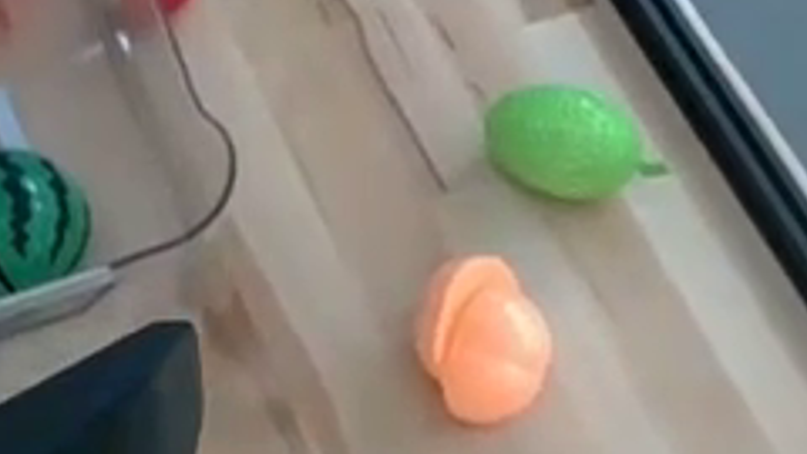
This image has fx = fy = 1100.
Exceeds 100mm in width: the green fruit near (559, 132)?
no
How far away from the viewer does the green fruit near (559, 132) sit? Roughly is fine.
465mm
